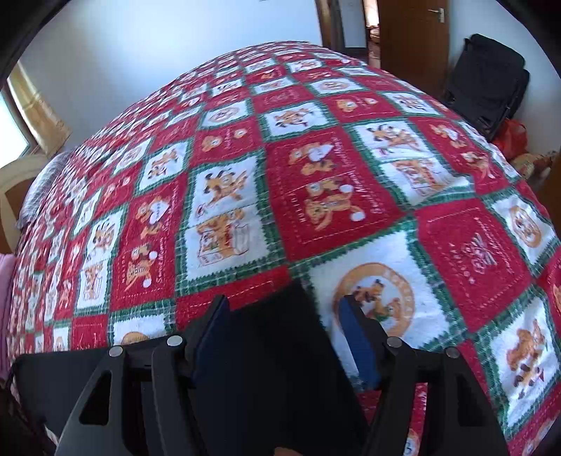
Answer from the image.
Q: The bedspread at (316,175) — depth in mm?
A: About 191 mm.
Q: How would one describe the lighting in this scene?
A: Soft indoor daylight
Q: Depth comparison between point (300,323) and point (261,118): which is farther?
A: Point (261,118).
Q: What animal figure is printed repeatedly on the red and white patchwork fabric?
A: Teddy bears
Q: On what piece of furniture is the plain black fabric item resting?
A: A bed
